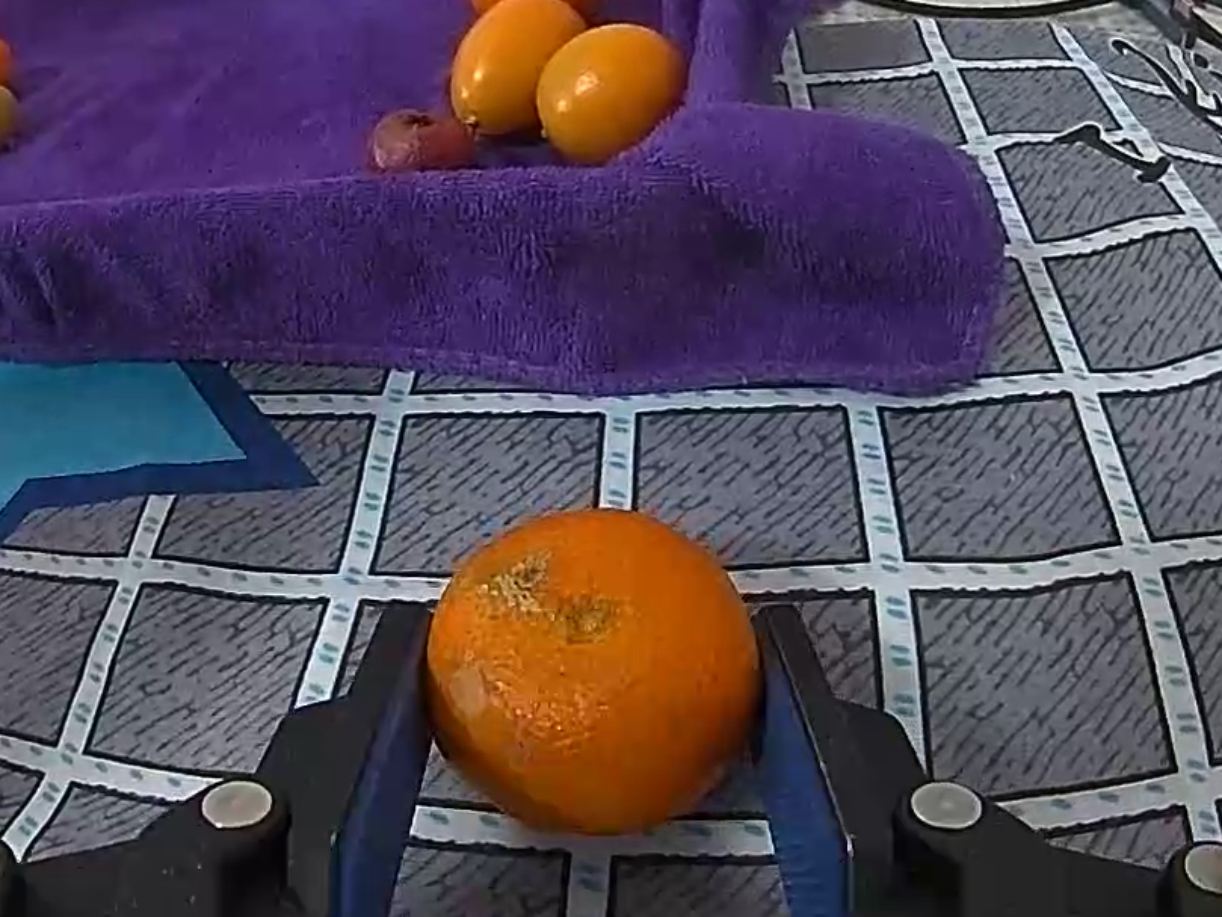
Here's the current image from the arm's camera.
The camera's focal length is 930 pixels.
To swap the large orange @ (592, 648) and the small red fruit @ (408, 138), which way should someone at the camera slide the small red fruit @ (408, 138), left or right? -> Right
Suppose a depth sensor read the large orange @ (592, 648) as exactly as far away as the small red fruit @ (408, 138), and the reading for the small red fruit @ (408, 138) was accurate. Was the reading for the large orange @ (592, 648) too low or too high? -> Too high
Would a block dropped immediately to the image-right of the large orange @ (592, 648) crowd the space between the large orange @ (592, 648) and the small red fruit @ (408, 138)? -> No
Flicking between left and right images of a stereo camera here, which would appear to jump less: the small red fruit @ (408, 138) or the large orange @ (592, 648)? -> The small red fruit
